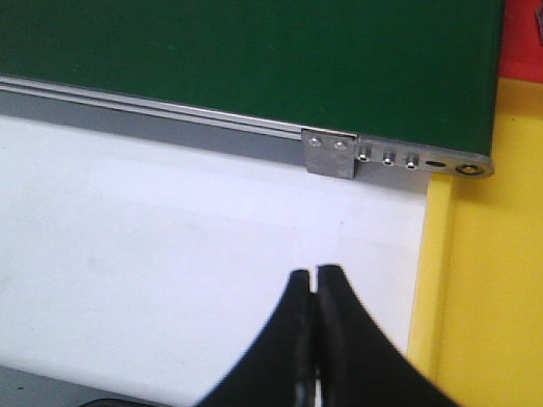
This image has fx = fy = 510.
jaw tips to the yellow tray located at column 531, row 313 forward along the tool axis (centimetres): 16.5
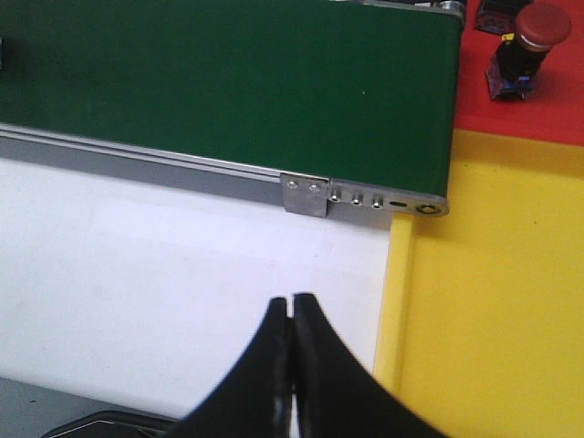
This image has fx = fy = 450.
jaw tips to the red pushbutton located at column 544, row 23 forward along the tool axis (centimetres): 24.0
